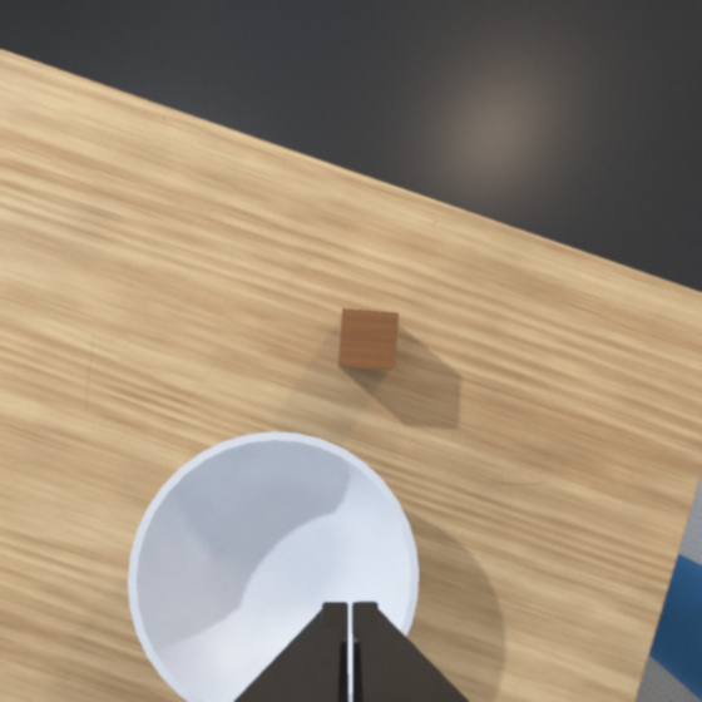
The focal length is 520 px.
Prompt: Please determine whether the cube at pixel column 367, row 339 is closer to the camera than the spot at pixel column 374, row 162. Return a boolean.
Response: True

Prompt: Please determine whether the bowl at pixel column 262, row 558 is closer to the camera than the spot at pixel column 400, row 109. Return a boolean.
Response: True

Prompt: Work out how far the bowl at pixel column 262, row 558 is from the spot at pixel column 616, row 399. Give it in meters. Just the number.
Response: 0.167

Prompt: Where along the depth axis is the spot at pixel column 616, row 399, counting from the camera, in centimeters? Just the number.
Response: 22.8

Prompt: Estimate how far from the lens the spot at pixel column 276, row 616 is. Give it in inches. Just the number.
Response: 8.4

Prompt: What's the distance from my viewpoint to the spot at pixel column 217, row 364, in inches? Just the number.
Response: 8.8

